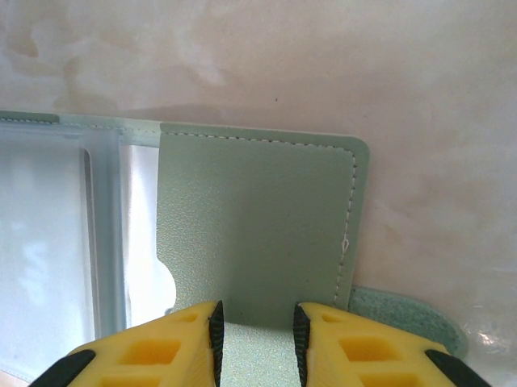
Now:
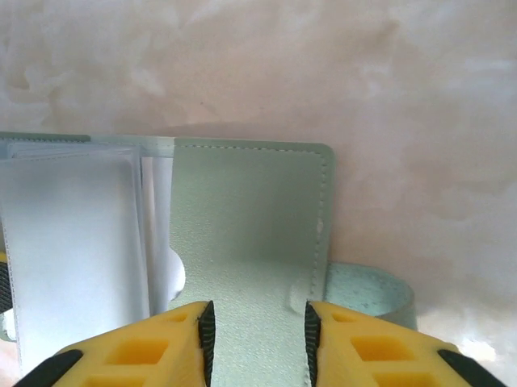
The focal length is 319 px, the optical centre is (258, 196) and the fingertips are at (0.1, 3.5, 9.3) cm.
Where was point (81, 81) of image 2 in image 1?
[106, 51]
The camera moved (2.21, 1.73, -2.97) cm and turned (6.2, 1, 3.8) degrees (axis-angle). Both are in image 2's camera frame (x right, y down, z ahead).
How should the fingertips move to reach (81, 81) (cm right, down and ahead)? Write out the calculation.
Match in image 1: (106, 51)
Lens distortion: small
Without the rotation = (106, 51) rotated by (-6.2, -1, -3.8) degrees = (97, 100)
Disparity in y = 100 - 81 = 19 px
Pixels from centre = 100 - 196 = -96 px
Depth = (focal length * move down - pixels from centre * move ahead) / disparity = (319 * 1.73 - (-96) * (-2.97)) / 19 = (551.87 - 285.12) / 19 = 266.75 / 19 = 14.0 cm
Right of the camera: about -7.9 cm
Down from the camera: about -5.2 cm
Offset = (right, down, depth) - fingertips = (-7.9, -5.2, 14.0) - (0.1, 3.5, 9.3) = (-8.0, -8.7, 4.7) cm
If I closed now, would that point be between the fingertips? no
